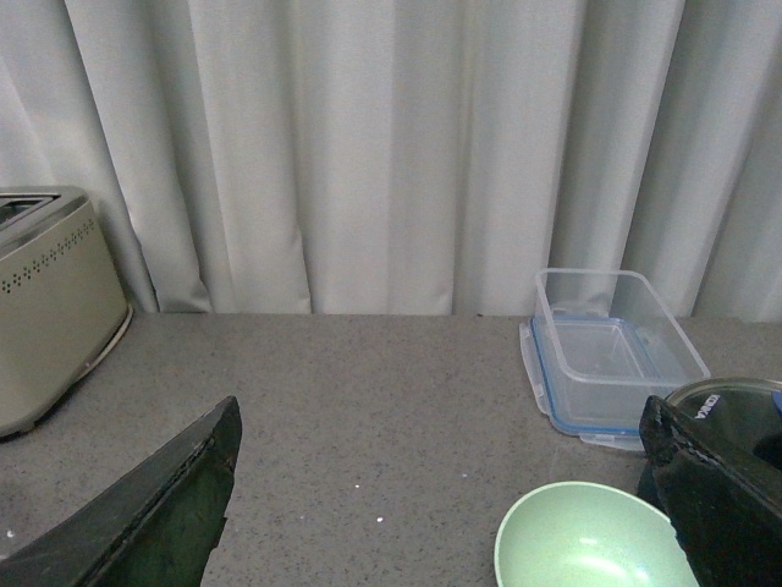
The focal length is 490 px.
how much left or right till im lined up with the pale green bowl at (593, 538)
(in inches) right 5.5 inches
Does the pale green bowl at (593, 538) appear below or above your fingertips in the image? below
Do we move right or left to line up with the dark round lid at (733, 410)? right
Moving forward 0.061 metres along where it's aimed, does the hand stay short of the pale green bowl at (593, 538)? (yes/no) yes
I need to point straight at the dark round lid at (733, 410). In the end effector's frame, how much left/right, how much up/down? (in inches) right 10.0 inches and down 7.5 inches
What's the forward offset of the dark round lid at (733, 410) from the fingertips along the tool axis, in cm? approx. 20.4 centimetres
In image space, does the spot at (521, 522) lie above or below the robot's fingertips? below
